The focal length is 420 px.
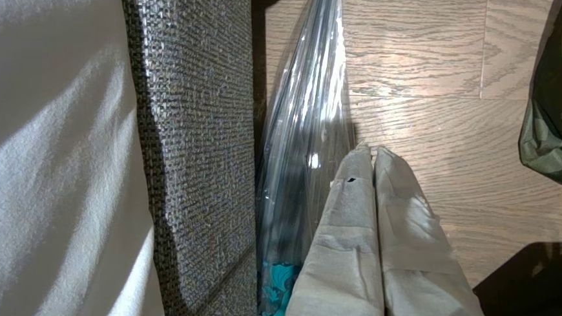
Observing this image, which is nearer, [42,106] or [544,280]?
[42,106]

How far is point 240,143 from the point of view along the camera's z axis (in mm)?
380

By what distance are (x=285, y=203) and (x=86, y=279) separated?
32.5cm

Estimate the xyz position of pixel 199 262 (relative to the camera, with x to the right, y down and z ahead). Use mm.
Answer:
(-53, 69, 280)

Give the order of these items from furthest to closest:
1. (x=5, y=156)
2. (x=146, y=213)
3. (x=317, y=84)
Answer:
1. (x=317, y=84)
2. (x=146, y=213)
3. (x=5, y=156)

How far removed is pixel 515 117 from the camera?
48.8 cm

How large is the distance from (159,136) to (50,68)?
0.08 m

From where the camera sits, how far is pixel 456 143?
503mm

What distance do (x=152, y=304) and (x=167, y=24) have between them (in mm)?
147

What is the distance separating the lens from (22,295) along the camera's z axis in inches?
5.50

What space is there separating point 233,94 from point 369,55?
22.4 cm

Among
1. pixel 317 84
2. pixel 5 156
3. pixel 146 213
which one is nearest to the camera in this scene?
pixel 5 156

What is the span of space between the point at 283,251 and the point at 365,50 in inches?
10.27

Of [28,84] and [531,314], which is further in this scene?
[531,314]

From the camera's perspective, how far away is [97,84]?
0.607ft

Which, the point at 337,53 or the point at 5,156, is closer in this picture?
the point at 5,156

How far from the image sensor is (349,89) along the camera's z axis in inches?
20.36

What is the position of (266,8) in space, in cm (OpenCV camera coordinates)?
(-1.7, -18.1, 52.2)

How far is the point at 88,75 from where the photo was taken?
0.590 feet

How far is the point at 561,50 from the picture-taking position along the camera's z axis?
417 mm

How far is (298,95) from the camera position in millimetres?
492

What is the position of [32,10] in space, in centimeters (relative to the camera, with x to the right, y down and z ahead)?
(-8.0, -4.8, 14.9)

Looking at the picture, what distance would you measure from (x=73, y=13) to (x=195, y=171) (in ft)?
0.40
